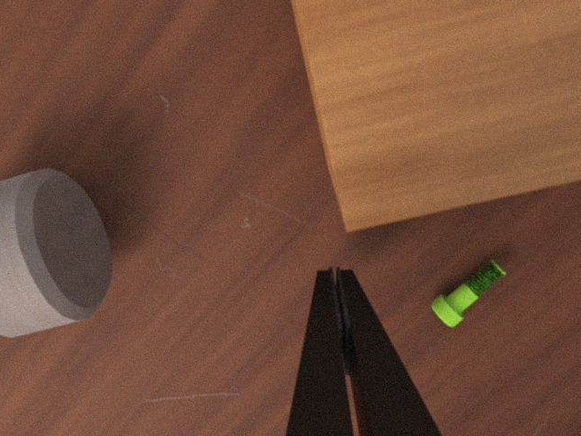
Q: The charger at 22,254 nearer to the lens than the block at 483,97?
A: Nope.
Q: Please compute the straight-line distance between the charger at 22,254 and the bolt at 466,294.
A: Approx. 4.6 inches.
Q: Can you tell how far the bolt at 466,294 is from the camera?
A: Approx. 5.7 inches.
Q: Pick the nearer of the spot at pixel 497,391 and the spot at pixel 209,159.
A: The spot at pixel 209,159.
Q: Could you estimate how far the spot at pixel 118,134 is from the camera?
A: Approx. 5.4 inches.
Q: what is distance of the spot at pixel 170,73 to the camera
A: Approx. 5.1 inches.
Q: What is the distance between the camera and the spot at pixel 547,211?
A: Approx. 5.7 inches.
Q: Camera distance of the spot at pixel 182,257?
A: Approx. 5.9 inches.
